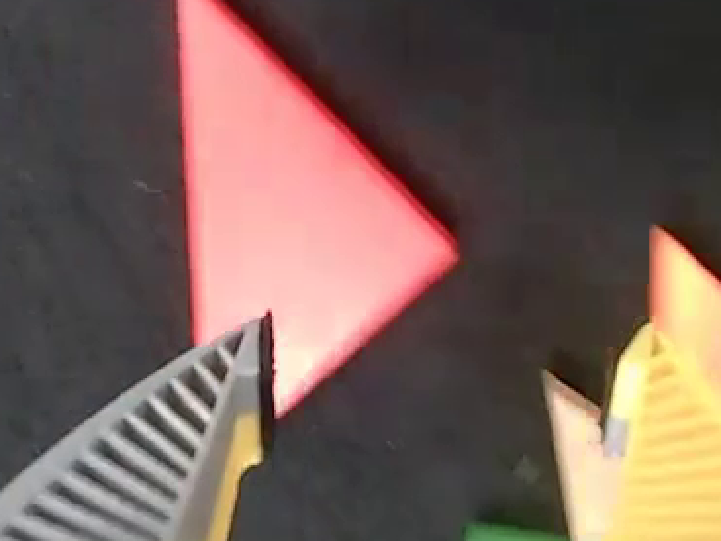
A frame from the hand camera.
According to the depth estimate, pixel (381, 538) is 17.7 cm from the camera.
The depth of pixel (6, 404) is 17.7 cm.
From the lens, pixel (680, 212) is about 15.2 cm away.
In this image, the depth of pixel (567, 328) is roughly 16.1 cm.
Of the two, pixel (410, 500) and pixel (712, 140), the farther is pixel (410, 500).
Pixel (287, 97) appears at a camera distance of 15.1 cm.
